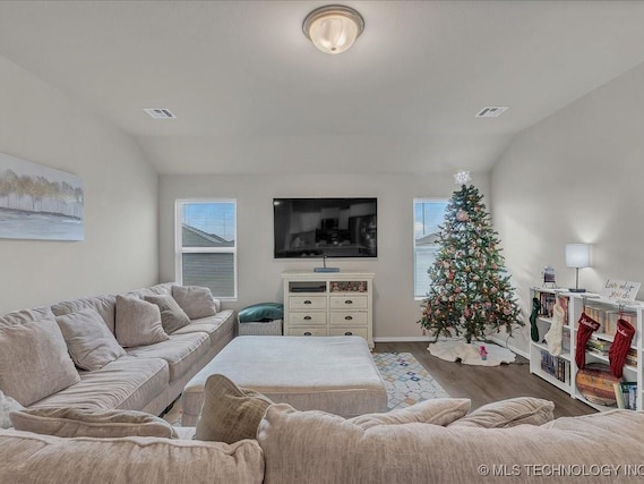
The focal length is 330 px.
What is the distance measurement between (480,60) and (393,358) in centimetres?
311

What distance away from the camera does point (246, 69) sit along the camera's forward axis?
2.56 metres

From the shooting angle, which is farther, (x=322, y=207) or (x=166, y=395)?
(x=322, y=207)

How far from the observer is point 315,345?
9.22 ft

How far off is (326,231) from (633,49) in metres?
3.40

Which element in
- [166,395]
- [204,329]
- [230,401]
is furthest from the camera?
[204,329]

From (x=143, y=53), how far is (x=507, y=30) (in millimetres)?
2473

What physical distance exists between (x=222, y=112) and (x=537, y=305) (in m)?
3.79

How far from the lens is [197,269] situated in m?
4.77

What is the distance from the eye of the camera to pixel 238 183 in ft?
15.5

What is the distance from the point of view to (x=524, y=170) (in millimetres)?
3979

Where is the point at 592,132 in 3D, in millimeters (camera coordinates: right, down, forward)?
(2451, -994, 2970)

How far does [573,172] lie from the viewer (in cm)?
322

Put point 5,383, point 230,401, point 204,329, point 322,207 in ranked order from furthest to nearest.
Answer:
point 322,207, point 204,329, point 5,383, point 230,401

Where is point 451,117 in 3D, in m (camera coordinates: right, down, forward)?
(1.37, -1.32, 3.48)

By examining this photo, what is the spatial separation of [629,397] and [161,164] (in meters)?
5.40

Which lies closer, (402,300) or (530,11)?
(530,11)

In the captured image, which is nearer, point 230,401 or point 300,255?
point 230,401

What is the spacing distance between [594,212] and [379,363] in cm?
258

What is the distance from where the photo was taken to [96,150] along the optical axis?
132 inches

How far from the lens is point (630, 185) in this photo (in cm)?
263

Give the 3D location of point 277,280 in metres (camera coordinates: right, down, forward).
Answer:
(-0.64, 0.56, 4.72)

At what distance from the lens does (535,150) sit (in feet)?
12.3
